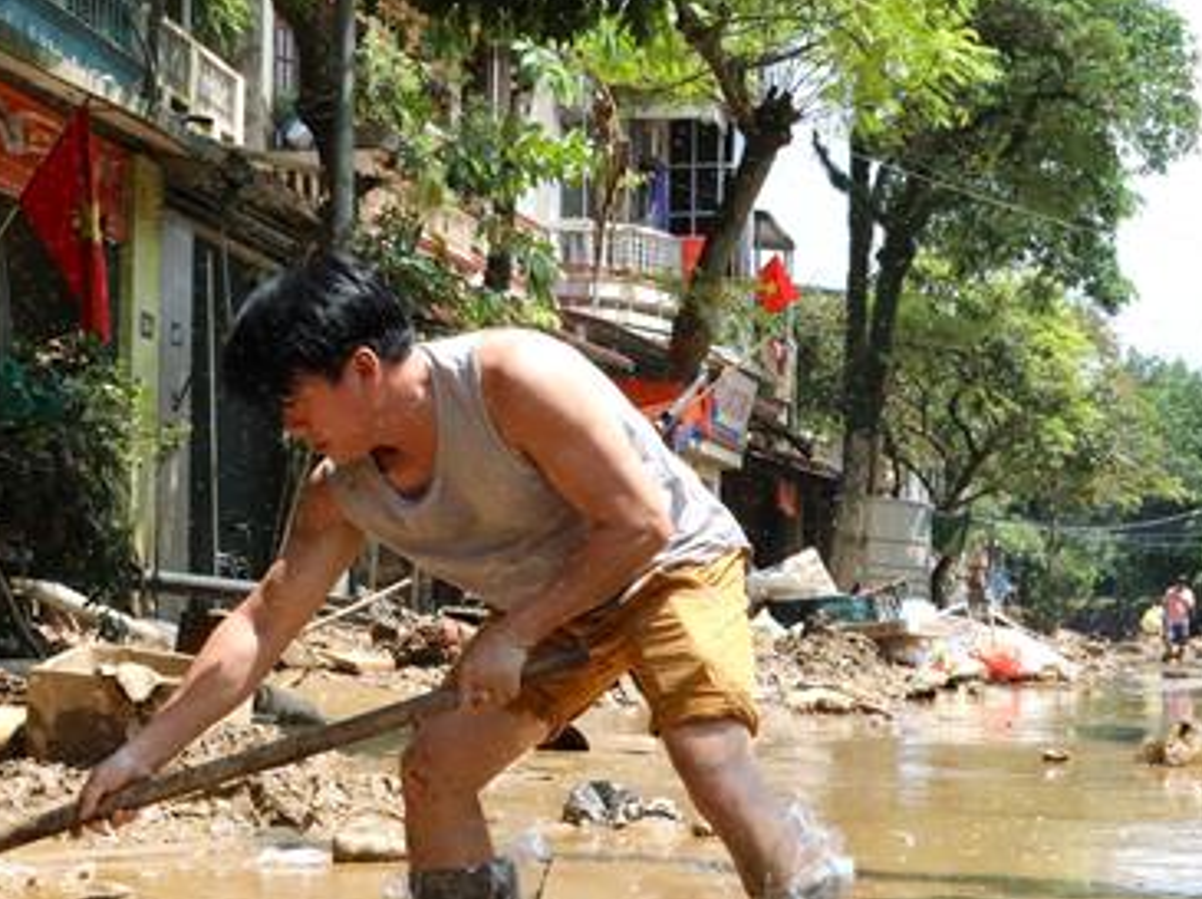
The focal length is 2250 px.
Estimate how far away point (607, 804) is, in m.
6.957
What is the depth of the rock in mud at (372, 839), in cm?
578.9
